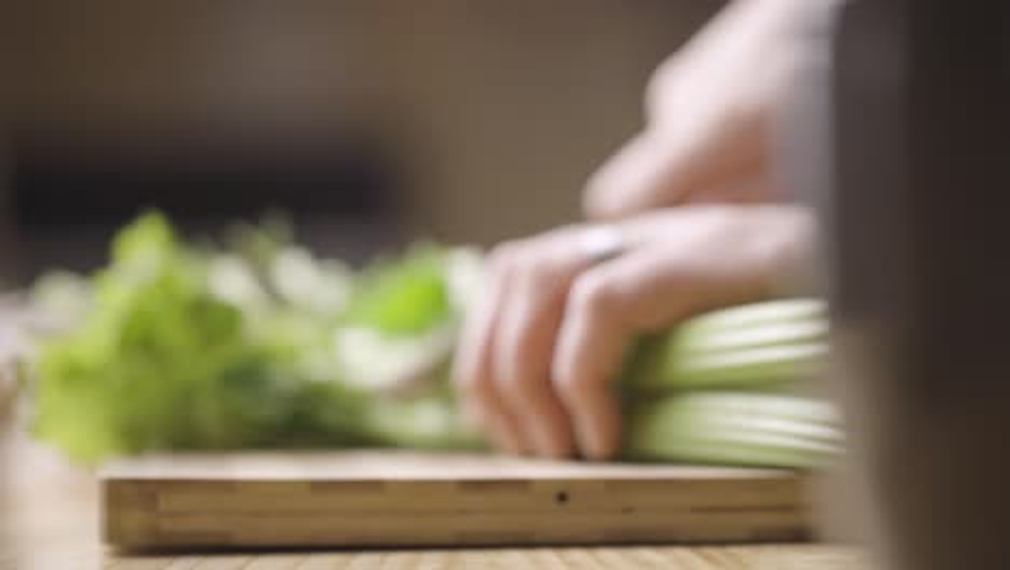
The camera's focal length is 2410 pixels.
[request] I want to know how far the wooden cutting board is from the camera. Measure in inches. Format: JSON
[reply] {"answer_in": 38.9}
[request] How far away does the point at (853, 357) sit from the point where this was shot? Measure in inches. Format: JSON
[reply] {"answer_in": 27.4}
[request] What's the z-distance of the point at (458, 426) from the camera? Measure in inches. Format: JSON
[reply] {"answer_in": 50.1}
[request] What is the true 3D distance from the wooden cutting board seen at (439, 504) to the point at (458, 426)? Measure in inches. Format: JSON
[reply] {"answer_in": 11.2}
[request] Please estimate how far the point at (544, 301) lies from the point at (853, 357). Measure in inches. Format: JSON
[reply] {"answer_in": 16.3}
[request] What's the distance to the point at (544, 301) from the camera position? Measure in inches. Format: JSON
[reply] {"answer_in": 43.4}
[request] Along the viewing direction, how far away is the point at (519, 337)? Measure in inches. Format: JSON
[reply] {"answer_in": 43.5}
